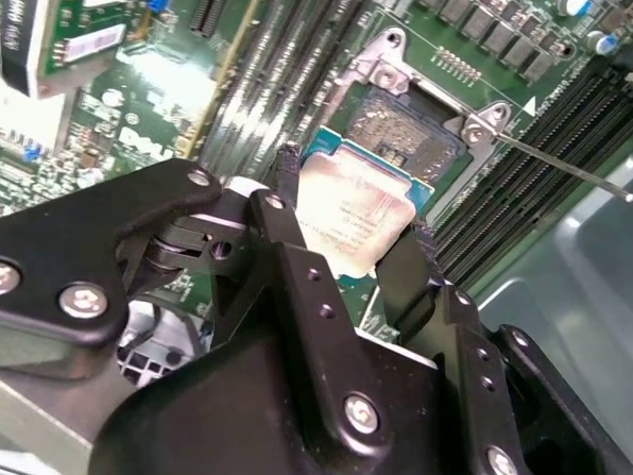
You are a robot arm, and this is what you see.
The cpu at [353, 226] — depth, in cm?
14.8
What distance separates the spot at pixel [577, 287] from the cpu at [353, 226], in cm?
11.2
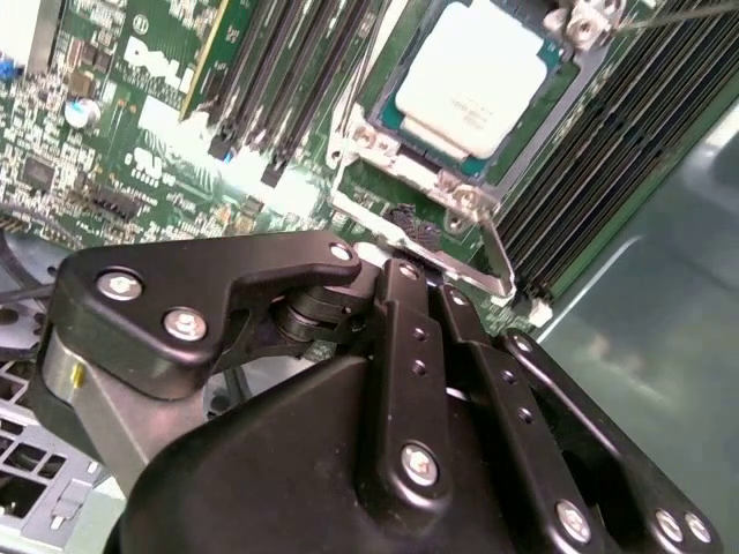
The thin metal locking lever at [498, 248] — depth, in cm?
19.1
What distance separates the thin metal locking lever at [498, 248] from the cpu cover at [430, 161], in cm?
4.7
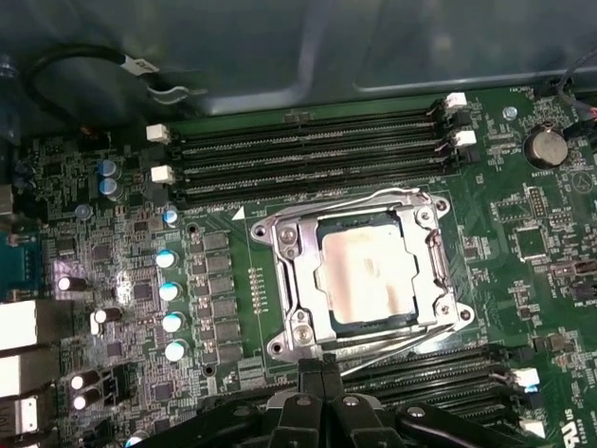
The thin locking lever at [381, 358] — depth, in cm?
17.6
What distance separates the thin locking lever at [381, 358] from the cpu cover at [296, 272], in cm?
5.7
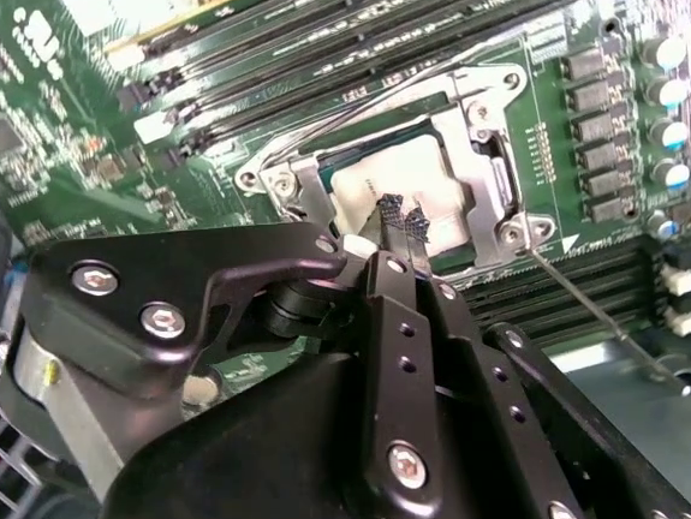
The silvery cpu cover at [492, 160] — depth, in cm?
15.4
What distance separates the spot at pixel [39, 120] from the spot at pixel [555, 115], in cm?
17.5
